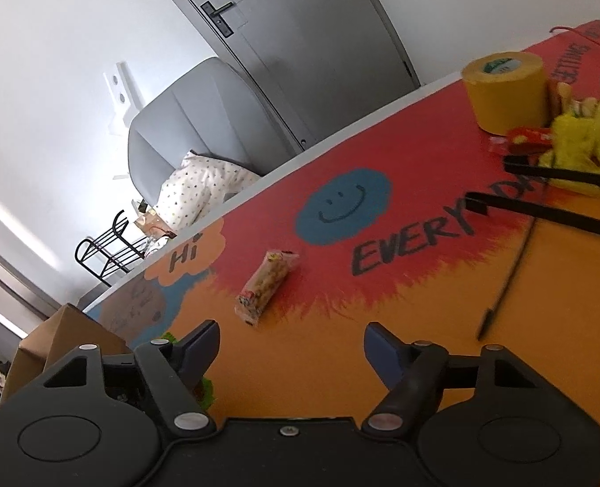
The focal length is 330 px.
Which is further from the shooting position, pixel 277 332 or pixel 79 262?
pixel 79 262

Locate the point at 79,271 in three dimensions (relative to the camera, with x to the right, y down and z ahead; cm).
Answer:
(-186.0, 23.5, 234.0)

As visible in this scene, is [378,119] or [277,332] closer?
[277,332]

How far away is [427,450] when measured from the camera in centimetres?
4.6

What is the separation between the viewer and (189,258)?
0.39 meters

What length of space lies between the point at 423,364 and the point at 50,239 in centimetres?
284.6

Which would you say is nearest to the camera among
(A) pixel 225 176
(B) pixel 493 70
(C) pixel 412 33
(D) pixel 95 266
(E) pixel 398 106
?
(B) pixel 493 70

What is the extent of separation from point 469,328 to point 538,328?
40mm

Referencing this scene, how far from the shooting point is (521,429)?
1.82 inches

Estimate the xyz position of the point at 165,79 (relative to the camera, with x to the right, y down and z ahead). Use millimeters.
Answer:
(-720, -889, 1524)

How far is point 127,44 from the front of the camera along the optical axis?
135.4cm

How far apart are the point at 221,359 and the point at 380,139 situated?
0.26 metres

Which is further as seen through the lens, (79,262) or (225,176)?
(79,262)

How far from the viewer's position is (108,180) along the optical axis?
1847mm

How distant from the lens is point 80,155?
1.70 metres

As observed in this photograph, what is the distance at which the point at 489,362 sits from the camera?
0.247 feet

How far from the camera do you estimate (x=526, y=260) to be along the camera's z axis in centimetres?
16.2

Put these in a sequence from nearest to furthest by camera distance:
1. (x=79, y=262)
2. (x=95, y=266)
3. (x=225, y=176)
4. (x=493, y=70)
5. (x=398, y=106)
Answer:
(x=493, y=70) < (x=398, y=106) < (x=225, y=176) < (x=79, y=262) < (x=95, y=266)

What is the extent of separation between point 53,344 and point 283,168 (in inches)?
12.89

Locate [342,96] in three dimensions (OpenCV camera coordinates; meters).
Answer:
(0.237, -0.819, 1.703)

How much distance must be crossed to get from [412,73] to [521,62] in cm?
169.1

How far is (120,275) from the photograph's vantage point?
233.4 centimetres

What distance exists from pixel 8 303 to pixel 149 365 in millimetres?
3454
